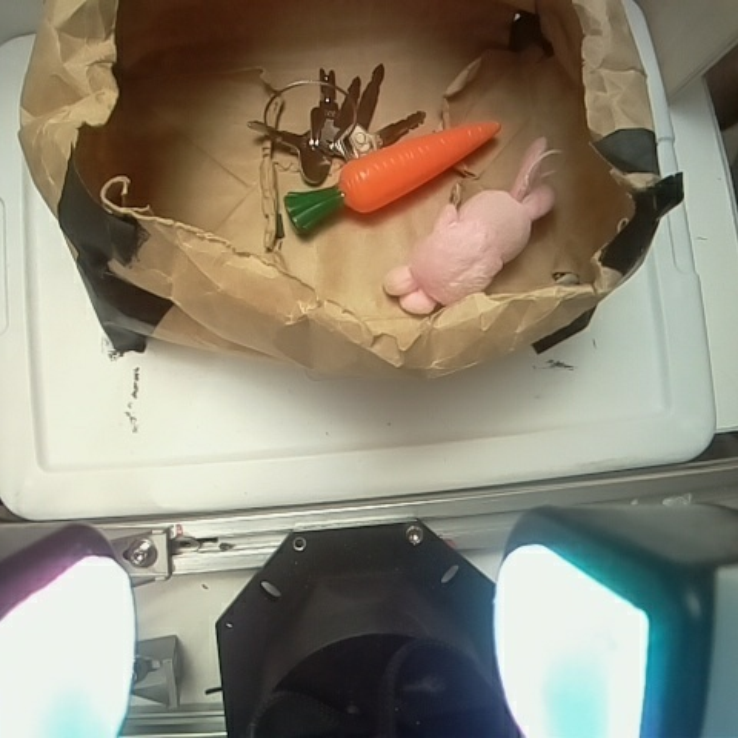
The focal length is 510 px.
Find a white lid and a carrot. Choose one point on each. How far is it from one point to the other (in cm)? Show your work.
White lid: pixel (289, 445), depth ≈ 28.0 cm
Carrot: pixel (405, 165), depth ≈ 26.8 cm
Gap in the image plane ≈ 16.3 cm
Depth gap = 28.0 - 26.8 = 1.2 cm
Total distance = √(gap in the image plane² + depth gap²) = √(16.3² + 1.2²) = 16.3 cm
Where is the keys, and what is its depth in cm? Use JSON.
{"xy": [329, 119], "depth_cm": 29.0}
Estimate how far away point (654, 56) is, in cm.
28.2
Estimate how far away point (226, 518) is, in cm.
27.8
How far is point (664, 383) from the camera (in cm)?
27.4
